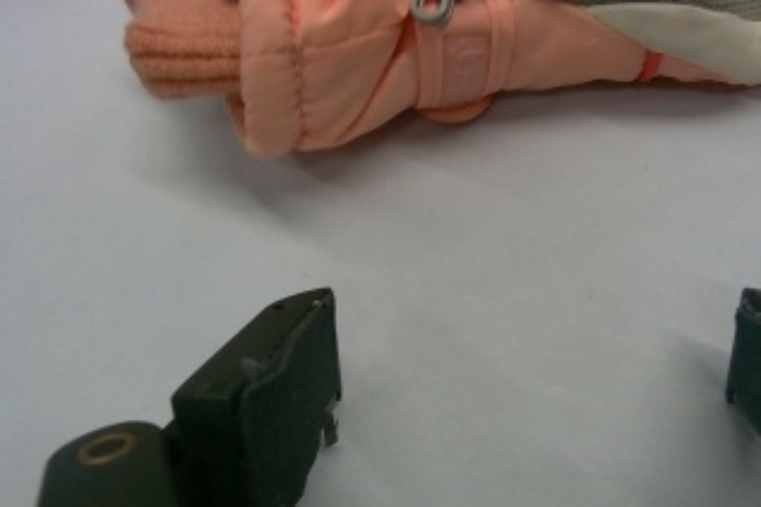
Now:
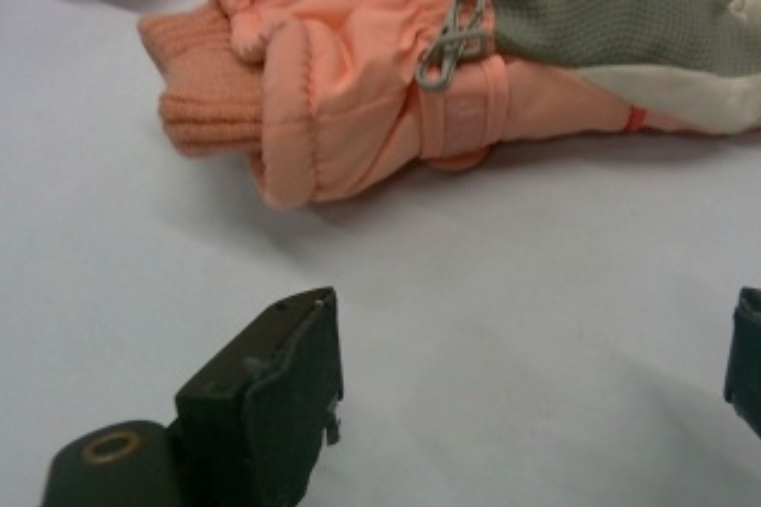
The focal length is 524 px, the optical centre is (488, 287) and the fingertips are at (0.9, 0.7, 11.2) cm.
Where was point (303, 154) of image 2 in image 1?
[287, 92]
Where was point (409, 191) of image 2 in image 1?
[404, 144]
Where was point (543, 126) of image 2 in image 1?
[550, 72]
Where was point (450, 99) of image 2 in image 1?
[449, 36]
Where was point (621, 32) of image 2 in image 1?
out of view
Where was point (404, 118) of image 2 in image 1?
[399, 57]
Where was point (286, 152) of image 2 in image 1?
[268, 88]
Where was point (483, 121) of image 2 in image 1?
[486, 63]
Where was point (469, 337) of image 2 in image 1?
[471, 300]
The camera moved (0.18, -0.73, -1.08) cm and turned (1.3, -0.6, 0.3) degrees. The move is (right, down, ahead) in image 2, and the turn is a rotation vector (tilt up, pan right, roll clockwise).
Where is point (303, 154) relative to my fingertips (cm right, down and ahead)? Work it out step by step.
Match in image 1: (287, 92)
Lens distortion: small
With the camera's turn undone = (287, 92) rotated by (-1.3, 0.6, -0.3) degrees = (294, 107)
Parallax in y = 107 − 154 = -47 px
Pixels from centre = 107 − 287 = -180 px
Depth = (focal length × move down − pixels from centre × move ahead) / parallax = (524 × (-0.73) − (-180) × (-1.08)) / (-47) = (-382.52 − 194.4) / (-47) = -576.92 / (-47) = 12.3 cm
Right of the camera = (x − centre x) × depth / focal length = (303 − 488) × 12.3 / 524 = -4.3 cm
Down from the camera = (y − centre y) × depth / focal length = (154 − 287) × 12.3 / 524 = -3.1 cm
From the fingertips = (right, down, depth) − fingertips = (-4.3, -3.1, 12.3) − (0.9, 0.7, 11.2) = (-5.2, -3.8, 1.1) cm
Between the fingers? no
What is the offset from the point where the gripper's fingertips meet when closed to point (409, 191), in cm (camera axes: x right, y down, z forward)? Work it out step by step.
Match in image 1: (404, 144)
Lens distortion: small
With the camera's turn undone = (404, 144) rotated by (-1.3, 0.6, -0.3) degrees = (409, 157)
Parallax in y = 157 − 191 = -34 px
Pixels from centre = 157 − 287 = -130 px
Depth = (focal length × move down − pixels from centre × move ahead) / parallax = (524 × (-0.73) − (-130) × (-1.08)) / (-34) = (-382.52 − 140.4) / (-34) = -522.92 / (-34) = 15.4 cm
Right of the camera = (x − centre x) × depth / focal length = (409 − 488) × 15.4 / 524 = -2.3 cm
Down from the camera = (y − centre y) × depth / focal length = (191 − 287) × 15.4 / 524 = -2.8 cm
From the fingertips = (right, down, depth) − fingertips = (-2.3, -2.8, 15.4) − (0.9, 0.7, 11.2) = (-3.2, -3.5, 4.2) cm
Between the fingers? no
